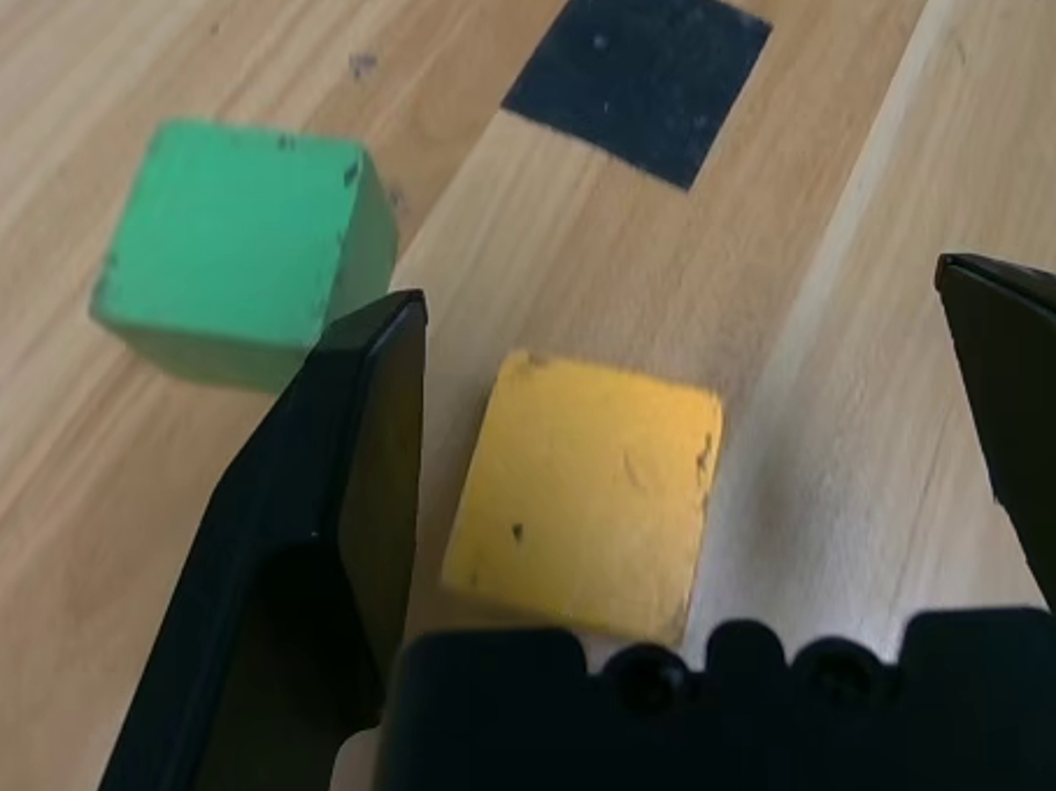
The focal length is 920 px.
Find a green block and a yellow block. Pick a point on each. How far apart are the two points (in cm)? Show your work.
Green block: at (254, 238), depth ≈ 16.3 cm
Yellow block: at (580, 519), depth ≈ 14.6 cm
Difference in the image plane ≈ 7.3 cm
Depth difference = 16.3 − 14.6 = 1.7 cm
Distance = √(difference in the image plane² + depth difference²) = √(7.3² + 1.7²) = 7.5 cm
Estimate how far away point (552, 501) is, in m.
0.147
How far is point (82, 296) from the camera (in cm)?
19.5
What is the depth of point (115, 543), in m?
0.176
